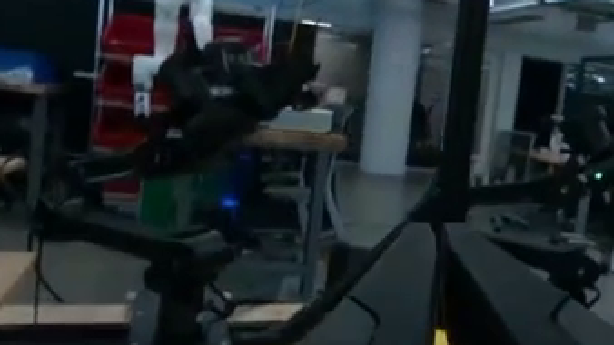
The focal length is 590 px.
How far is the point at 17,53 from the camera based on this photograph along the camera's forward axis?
4440 mm

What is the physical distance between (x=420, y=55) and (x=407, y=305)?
5275mm

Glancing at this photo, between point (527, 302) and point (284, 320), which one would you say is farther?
point (284, 320)

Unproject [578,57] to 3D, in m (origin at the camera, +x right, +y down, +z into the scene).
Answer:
(2.272, -0.966, 4.636)

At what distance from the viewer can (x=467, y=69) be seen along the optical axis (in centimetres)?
79.6

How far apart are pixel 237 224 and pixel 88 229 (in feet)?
7.53

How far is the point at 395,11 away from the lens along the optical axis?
5.09 metres

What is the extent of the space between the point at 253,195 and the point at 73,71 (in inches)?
82.74

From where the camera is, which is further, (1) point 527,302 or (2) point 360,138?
(2) point 360,138

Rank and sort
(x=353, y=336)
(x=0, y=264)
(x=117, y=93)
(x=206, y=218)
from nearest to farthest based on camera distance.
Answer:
(x=353, y=336), (x=0, y=264), (x=206, y=218), (x=117, y=93)

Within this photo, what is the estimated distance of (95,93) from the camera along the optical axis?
4.28 metres

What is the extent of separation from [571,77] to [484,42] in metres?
4.35

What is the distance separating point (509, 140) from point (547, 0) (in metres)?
1.21

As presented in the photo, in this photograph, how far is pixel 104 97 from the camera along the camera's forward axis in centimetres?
428.9

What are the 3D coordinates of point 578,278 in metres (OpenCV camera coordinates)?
(0.427, 0.169, 0.883)

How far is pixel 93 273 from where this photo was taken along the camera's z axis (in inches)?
126.57

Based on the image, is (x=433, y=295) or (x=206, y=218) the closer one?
(x=433, y=295)

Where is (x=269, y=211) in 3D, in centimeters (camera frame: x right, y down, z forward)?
(-18.1, 19.9, 310.9)

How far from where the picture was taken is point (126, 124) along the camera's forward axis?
4.31 m

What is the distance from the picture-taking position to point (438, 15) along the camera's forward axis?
5117mm

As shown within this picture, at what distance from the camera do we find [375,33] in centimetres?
509.0

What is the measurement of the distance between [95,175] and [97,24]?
4.05 m

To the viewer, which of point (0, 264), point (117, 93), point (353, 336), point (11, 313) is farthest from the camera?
point (117, 93)
